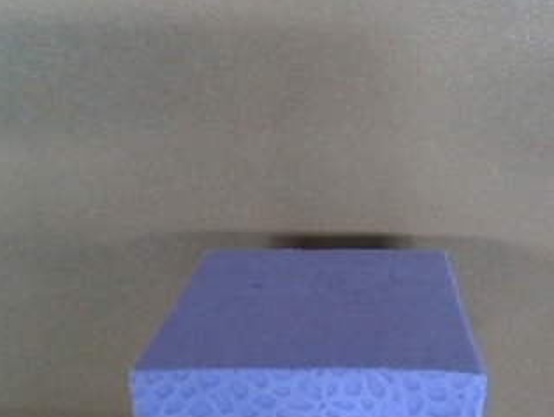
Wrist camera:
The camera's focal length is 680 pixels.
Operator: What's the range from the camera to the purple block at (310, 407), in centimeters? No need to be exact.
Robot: 12cm
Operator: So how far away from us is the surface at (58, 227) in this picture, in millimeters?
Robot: 201mm
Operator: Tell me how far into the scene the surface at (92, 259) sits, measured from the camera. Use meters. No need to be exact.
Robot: 0.20m
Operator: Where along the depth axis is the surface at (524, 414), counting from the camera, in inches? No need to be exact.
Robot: 8in
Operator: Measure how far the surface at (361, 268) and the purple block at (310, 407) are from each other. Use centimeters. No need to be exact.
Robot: 4cm
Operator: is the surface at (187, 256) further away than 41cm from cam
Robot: nope
